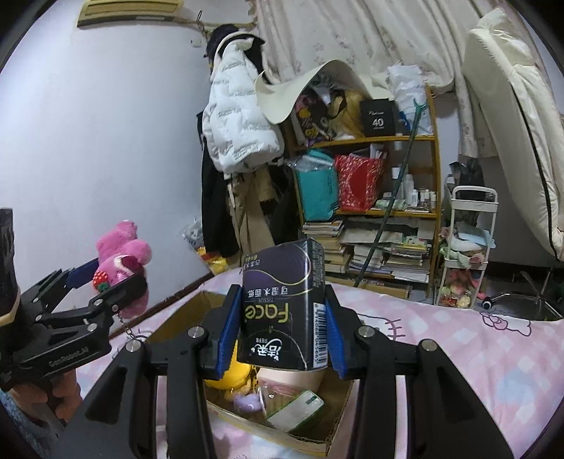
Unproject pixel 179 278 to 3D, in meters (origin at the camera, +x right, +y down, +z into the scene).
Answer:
(-0.632, 0.270, 1.229)

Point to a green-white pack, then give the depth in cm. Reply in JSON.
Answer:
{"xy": [300, 409], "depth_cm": 15.7}

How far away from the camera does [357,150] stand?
891mm

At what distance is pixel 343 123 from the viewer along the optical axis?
87.2cm

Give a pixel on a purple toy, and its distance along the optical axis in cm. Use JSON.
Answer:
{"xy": [246, 403], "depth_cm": 21.3}

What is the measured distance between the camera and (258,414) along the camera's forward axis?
207mm

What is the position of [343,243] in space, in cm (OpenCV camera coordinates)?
(31.4, 4.7, 105.8)

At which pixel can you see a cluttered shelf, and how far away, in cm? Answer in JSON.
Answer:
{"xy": [370, 176], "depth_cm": 86.3}

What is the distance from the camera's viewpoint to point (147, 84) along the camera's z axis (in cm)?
88.1

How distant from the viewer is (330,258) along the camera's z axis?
3.630 feet

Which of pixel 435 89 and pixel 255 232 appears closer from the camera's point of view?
pixel 435 89

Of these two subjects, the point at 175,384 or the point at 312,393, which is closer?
the point at 175,384

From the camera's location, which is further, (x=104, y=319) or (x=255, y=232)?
(x=255, y=232)

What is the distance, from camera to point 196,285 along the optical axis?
1320mm

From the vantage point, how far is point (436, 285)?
820 mm

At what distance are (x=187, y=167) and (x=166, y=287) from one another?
738mm

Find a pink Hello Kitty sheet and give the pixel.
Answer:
[458, 353]

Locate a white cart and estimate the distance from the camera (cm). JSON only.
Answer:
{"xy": [465, 247], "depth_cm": 59.7}

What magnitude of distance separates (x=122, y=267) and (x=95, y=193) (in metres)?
1.089

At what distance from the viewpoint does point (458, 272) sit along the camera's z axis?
2.649 ft

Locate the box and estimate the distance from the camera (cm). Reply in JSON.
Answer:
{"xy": [176, 317], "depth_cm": 26.8}

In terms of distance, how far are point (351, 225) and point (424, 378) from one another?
1.042 meters

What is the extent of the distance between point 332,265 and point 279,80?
1.092 meters
